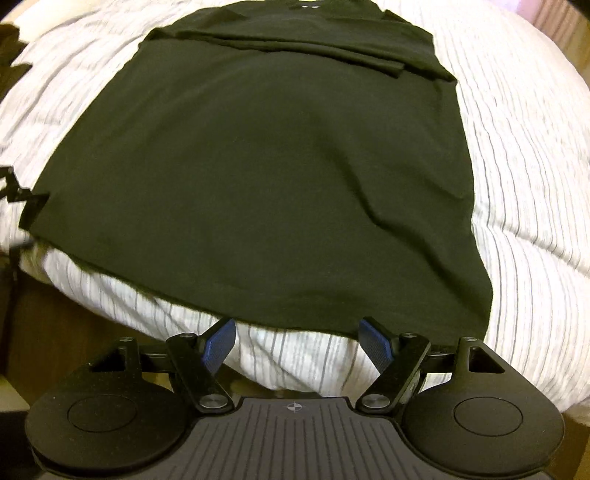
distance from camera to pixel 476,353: 7.7 cm
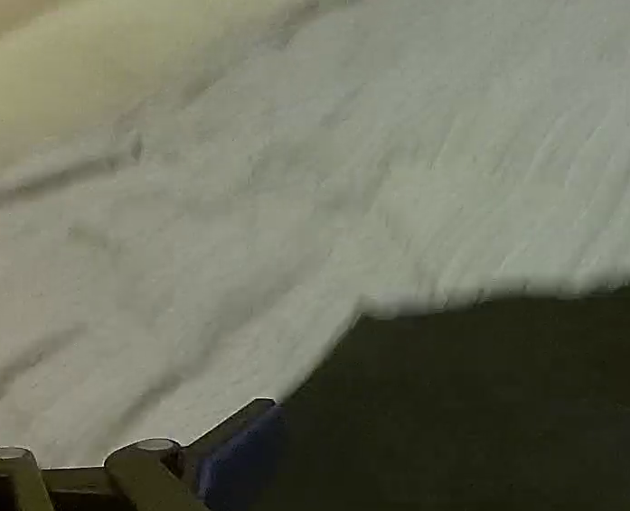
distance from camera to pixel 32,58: 98.7 cm
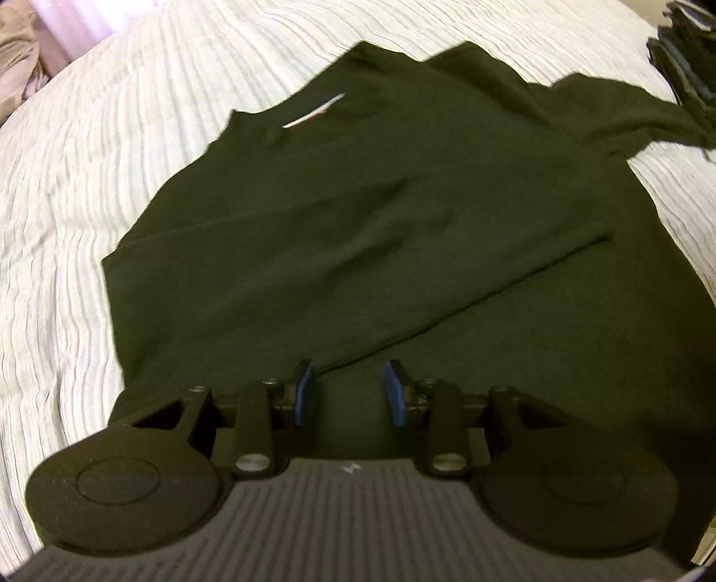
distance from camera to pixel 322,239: 22.6 cm
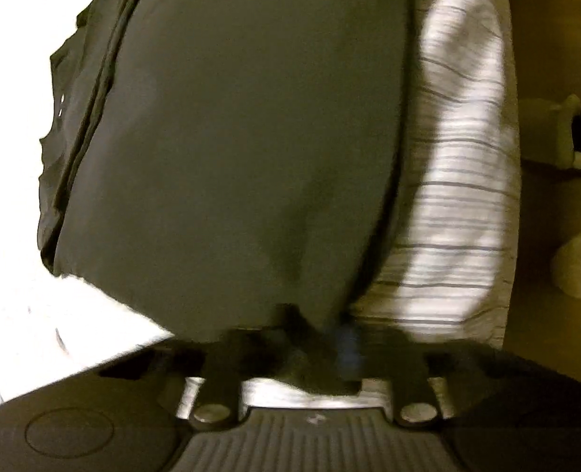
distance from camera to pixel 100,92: 33.5 cm
